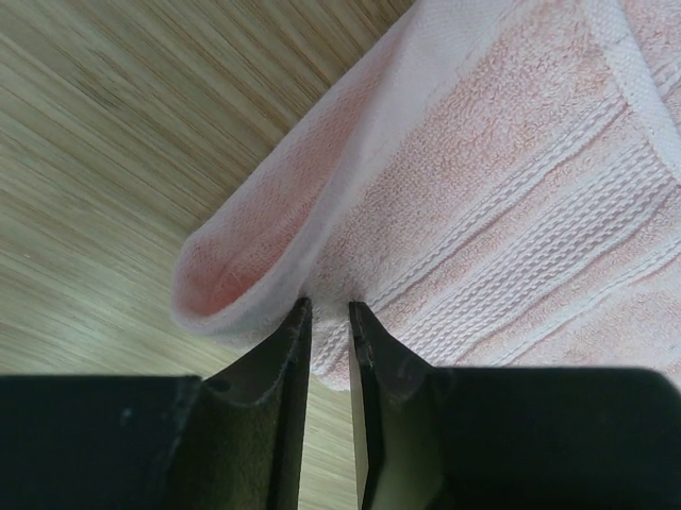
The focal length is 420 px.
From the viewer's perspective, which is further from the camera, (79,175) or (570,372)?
(79,175)

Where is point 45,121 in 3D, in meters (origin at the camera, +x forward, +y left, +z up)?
(0.105, 0.075, 0.035)

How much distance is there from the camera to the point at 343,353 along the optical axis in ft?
0.56

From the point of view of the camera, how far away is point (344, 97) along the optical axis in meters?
0.11

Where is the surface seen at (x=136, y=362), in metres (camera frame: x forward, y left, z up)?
(0.160, 0.079, -0.041)

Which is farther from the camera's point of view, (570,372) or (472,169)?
(472,169)

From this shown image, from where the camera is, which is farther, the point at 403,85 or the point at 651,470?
the point at 403,85

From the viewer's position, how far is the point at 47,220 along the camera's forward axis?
12.1 centimetres

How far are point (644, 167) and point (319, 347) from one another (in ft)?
0.43

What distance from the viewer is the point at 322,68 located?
0.11 meters

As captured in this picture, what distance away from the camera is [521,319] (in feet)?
0.56

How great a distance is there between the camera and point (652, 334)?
18.7 centimetres

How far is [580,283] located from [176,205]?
0.494 feet

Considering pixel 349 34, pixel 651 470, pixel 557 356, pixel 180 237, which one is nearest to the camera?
pixel 651 470

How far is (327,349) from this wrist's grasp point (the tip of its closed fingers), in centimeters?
2.7

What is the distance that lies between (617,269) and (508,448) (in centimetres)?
16.0

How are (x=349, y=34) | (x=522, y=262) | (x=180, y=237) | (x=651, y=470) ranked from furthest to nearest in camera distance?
(x=522, y=262), (x=180, y=237), (x=349, y=34), (x=651, y=470)

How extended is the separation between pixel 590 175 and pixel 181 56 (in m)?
0.13

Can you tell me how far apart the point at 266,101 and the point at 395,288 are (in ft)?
0.26

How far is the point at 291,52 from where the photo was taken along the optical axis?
0.340ft

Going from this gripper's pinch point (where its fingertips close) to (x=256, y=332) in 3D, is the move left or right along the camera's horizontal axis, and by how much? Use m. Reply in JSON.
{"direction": "left", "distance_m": 0.028}

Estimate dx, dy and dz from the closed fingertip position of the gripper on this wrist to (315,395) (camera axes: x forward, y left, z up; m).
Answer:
(0.039, 0.008, -0.044)

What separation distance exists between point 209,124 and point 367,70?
0.04 meters

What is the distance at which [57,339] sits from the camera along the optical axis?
0.485ft

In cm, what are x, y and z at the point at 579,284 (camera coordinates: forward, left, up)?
(16.3, -9.4, -1.1)

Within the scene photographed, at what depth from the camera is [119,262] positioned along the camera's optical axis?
0.13 m

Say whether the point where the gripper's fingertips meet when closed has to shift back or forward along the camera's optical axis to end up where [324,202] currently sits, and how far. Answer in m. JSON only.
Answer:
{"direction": "back", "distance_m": 0.019}
